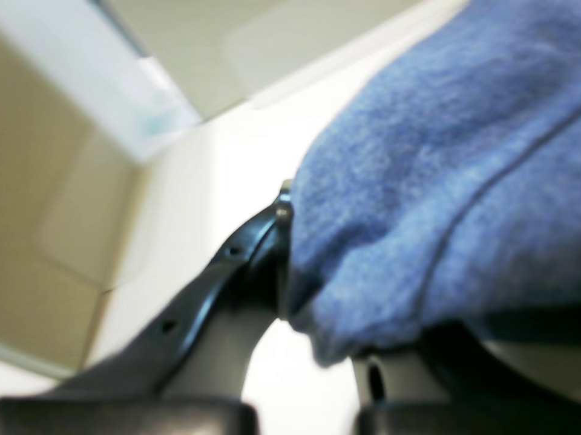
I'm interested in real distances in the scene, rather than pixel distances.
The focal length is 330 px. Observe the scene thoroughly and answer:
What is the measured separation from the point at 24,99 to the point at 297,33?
1.199 ft

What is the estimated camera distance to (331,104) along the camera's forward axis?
0.45m

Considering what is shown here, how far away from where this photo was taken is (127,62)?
2.115ft

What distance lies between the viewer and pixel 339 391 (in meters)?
0.21

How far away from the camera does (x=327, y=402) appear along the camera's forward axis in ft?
0.70

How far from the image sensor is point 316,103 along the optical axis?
0.48 meters

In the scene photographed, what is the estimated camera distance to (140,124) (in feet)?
2.09

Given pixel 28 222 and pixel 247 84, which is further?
pixel 247 84

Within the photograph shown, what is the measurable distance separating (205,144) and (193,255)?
0.25 m

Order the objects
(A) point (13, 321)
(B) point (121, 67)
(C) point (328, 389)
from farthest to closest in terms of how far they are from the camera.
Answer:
(B) point (121, 67) → (A) point (13, 321) → (C) point (328, 389)

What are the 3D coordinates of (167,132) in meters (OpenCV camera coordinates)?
(-0.247, -0.173, 0.684)

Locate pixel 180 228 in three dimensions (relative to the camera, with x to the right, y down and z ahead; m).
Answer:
(-0.140, 0.015, 0.435)

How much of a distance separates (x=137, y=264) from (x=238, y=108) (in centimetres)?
31.9

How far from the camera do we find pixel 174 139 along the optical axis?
0.65m

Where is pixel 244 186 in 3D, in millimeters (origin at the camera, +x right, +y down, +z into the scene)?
(-58, -40, 425)

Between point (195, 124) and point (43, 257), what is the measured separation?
0.36 metres

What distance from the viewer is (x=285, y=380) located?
0.24 m

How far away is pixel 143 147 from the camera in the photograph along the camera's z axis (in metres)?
0.62

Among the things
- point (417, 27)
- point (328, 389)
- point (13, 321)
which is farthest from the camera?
point (417, 27)

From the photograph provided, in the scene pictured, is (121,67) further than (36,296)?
Yes

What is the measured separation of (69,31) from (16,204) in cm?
35.6

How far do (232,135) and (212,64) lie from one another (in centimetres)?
10.8
